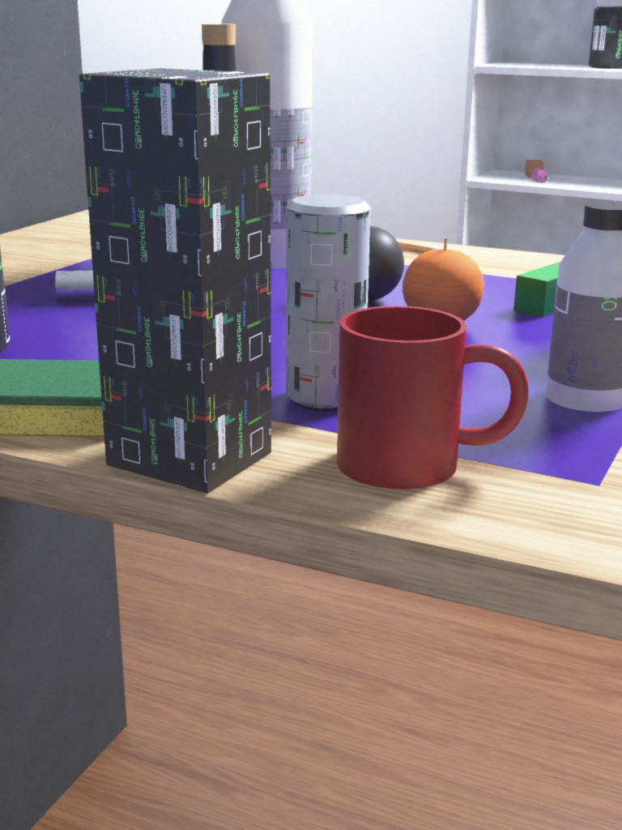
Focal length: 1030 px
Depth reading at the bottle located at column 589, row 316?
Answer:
659 mm, roughly.
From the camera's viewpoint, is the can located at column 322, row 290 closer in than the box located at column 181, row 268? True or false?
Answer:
False
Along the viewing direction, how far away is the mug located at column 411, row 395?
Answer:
Estimated at 548 mm.
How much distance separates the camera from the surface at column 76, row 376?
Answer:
Estimated at 655 mm.
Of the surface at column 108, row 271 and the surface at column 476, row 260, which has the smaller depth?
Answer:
The closer one is the surface at column 108, row 271.
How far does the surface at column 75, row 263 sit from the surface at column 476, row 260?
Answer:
Roughly 417 mm in a straight line.
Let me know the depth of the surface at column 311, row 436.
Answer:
About 637 mm from the camera.
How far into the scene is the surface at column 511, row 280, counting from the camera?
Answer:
1003 mm from the camera.
